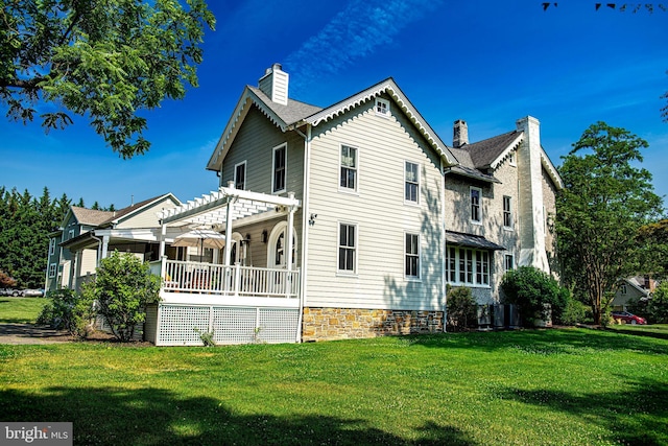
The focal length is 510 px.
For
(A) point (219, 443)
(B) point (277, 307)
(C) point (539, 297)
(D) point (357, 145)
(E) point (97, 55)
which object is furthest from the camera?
(C) point (539, 297)

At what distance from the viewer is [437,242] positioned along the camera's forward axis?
19.1 m

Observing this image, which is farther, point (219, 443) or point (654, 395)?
point (654, 395)

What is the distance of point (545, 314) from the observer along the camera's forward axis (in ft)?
74.0

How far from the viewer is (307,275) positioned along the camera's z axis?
15.3m

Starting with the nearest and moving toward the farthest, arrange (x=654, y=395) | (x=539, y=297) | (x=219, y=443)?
1. (x=219, y=443)
2. (x=654, y=395)
3. (x=539, y=297)

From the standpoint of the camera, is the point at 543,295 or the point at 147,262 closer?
the point at 147,262

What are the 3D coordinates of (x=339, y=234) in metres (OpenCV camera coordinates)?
(0.18, 0.37, 16.25)

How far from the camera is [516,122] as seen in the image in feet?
86.2

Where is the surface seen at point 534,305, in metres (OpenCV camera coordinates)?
(8.83, 3.62, 22.20)

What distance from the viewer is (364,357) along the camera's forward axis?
11062 millimetres

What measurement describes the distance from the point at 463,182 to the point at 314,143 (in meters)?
9.55

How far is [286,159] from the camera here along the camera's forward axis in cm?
1677

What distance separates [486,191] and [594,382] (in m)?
15.4

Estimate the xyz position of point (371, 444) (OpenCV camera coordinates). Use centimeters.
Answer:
(38, 226, 515)

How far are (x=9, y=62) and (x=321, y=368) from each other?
33.4 ft

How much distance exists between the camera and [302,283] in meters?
15.1

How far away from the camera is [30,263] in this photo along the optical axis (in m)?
60.4

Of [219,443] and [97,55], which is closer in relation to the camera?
[219,443]

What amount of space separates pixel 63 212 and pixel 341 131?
203 feet

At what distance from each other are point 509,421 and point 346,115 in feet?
40.5

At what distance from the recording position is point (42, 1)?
12.2m

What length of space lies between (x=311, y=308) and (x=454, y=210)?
32.2 feet
